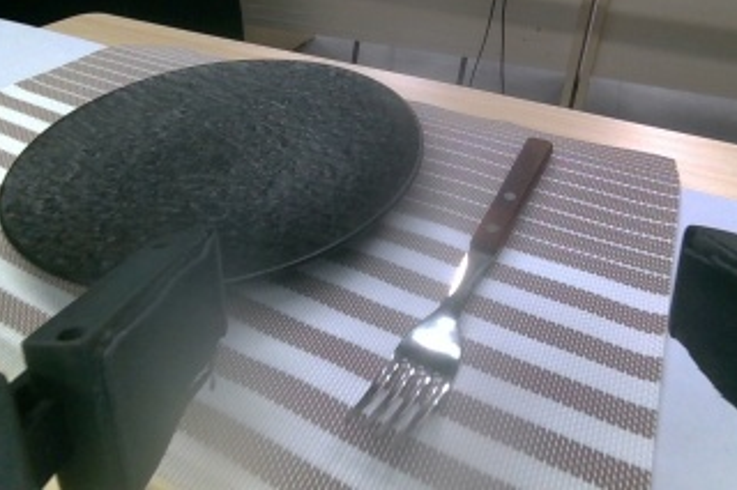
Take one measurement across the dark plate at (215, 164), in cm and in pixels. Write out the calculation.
Physical span: about 20.0 cm
Edge pixels: (6, 177), (421, 164)
Apparent span = sqrt((421 - 6)^2 + (177 - 164)^2) = 415 px
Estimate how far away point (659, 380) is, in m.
0.179
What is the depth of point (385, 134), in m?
0.274
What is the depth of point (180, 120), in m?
0.301
